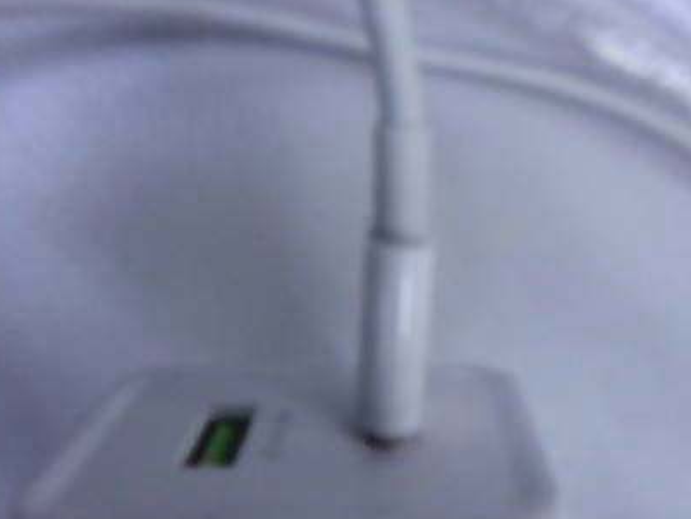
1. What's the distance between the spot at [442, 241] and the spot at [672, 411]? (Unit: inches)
About 2.4 inches
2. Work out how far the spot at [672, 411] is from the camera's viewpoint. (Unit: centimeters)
About 15.4 centimeters
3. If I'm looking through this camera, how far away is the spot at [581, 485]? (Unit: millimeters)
About 153 millimeters
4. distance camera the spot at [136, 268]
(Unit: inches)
About 5.5 inches
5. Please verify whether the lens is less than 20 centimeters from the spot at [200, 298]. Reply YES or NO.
YES
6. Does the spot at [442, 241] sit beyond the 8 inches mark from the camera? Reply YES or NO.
NO
